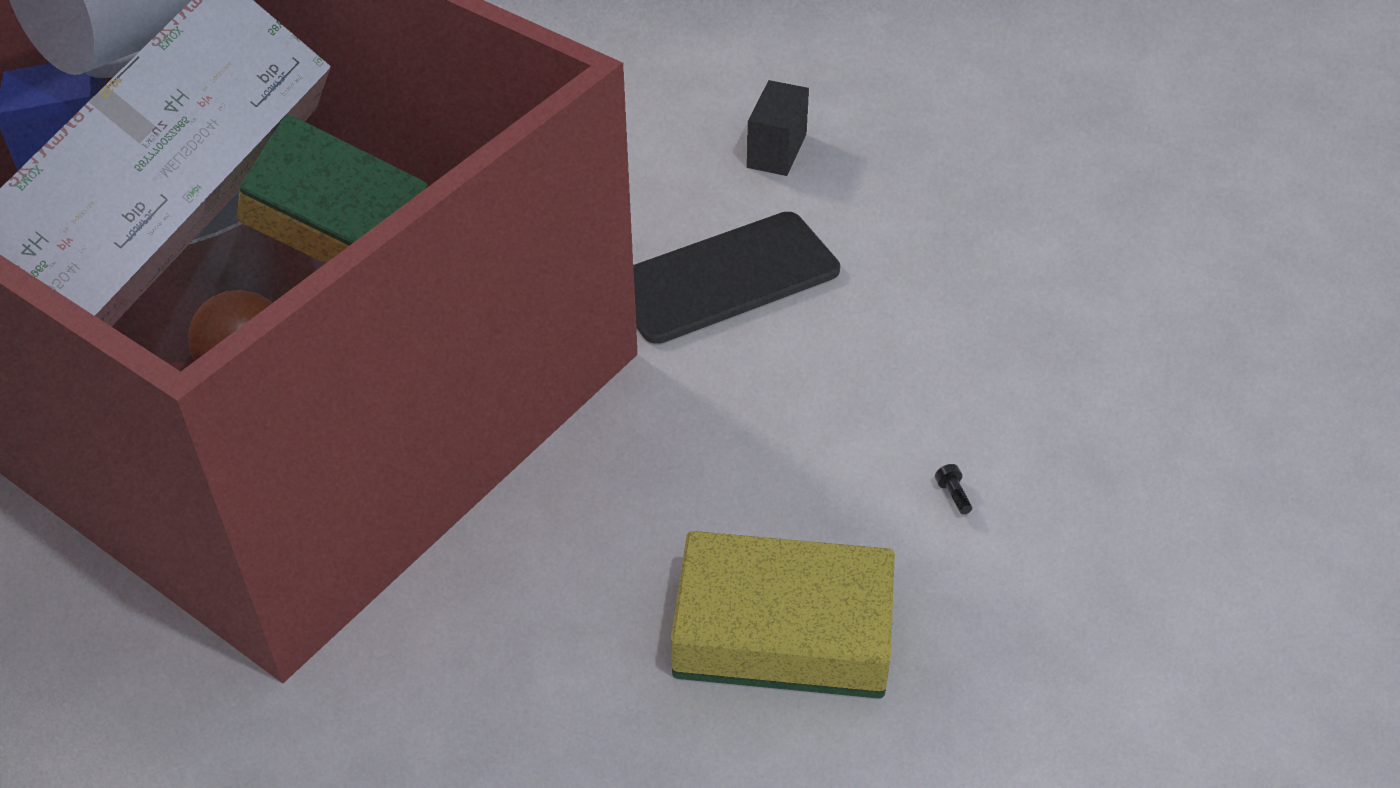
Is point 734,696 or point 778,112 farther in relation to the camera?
point 778,112

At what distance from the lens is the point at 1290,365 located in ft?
3.177

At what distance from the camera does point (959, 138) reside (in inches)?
44.26

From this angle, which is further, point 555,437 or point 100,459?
point 555,437

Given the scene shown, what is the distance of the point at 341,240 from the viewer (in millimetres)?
836

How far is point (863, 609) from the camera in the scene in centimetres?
80.2

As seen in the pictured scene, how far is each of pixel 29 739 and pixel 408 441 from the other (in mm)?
244

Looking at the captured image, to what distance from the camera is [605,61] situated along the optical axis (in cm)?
81.7

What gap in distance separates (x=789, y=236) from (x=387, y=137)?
27.0 centimetres

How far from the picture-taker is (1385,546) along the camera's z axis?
0.872 meters

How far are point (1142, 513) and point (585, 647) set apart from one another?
0.327 m

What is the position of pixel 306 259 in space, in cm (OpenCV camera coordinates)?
(-25.0, -8.5, 98.5)

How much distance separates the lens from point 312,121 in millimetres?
1026

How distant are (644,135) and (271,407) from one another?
0.490 metres

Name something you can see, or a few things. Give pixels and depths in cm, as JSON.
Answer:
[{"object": "sponge", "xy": [320, 190], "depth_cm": 84.1}]

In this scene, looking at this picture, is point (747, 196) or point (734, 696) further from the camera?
point (747, 196)

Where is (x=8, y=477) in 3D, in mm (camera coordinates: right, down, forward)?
(-404, 49, 907)

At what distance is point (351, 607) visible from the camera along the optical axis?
0.836 m
